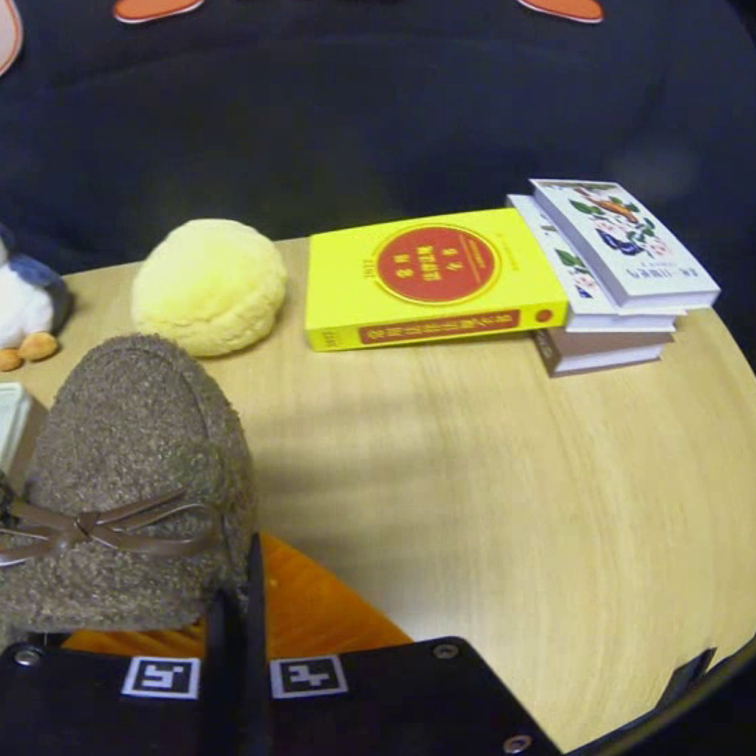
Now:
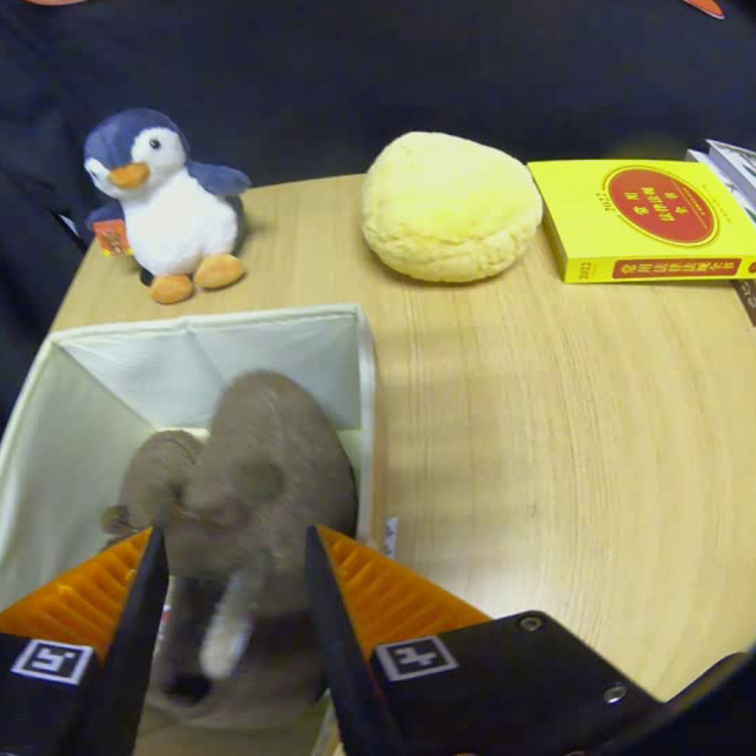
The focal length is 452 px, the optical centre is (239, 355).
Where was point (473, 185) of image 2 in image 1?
[200, 274]
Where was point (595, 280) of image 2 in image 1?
[344, 347]
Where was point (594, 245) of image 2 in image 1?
[338, 314]
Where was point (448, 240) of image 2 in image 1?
[178, 323]
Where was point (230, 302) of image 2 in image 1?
[46, 371]
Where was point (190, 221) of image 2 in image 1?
[12, 306]
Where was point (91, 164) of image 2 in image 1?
out of view
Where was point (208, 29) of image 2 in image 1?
[54, 127]
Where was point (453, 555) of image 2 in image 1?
hidden
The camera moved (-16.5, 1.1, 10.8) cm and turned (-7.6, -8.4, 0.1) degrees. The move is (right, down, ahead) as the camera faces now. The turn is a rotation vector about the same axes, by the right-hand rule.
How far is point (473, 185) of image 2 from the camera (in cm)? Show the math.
In image 1: (200, 274)
Lens distortion: too large to triangulate
Depth ≈ 31.0 cm
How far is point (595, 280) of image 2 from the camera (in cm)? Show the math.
In image 1: (344, 347)
Lens distortion: too large to triangulate
Depth ≈ 32.7 cm
